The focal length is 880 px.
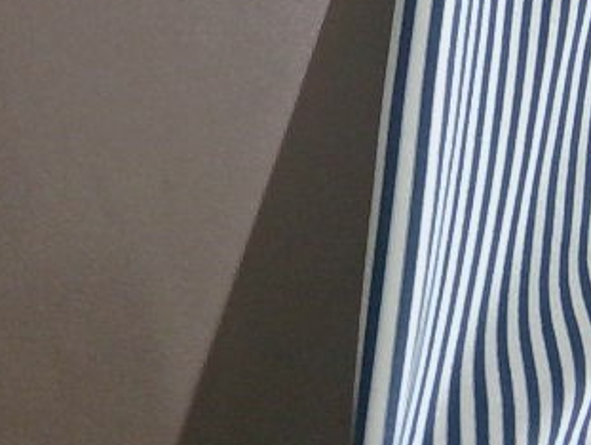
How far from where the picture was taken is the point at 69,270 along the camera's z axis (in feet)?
0.560

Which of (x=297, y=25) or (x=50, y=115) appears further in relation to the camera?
(x=297, y=25)

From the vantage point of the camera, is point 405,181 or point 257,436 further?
point 405,181

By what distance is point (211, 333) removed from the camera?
183 millimetres

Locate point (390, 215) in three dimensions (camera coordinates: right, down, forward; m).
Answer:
(0.021, -0.002, 0.199)

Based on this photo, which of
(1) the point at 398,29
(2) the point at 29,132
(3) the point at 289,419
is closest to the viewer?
(2) the point at 29,132

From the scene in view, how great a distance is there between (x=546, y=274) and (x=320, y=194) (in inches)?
3.14

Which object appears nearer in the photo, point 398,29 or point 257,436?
point 257,436

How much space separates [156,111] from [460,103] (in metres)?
0.090

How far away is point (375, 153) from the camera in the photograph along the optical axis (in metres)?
0.204

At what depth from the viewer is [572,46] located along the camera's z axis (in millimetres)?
248

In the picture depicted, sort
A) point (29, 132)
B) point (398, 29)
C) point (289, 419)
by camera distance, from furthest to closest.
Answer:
1. point (398, 29)
2. point (289, 419)
3. point (29, 132)

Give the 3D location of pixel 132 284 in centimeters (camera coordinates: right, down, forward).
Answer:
(-3.2, 1.2, 17.6)

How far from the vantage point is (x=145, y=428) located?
17.6cm

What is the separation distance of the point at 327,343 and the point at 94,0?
3.45 inches

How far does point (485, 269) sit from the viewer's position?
0.235 metres

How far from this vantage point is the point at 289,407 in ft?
0.623

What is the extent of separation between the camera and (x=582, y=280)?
0.804 feet

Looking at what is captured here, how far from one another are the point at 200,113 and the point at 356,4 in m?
0.049

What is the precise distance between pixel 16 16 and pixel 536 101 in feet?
0.467

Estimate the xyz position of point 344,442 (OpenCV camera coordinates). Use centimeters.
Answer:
(1.1, 4.7, 19.5)

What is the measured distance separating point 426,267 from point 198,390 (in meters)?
0.070

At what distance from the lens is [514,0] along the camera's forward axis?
241 mm
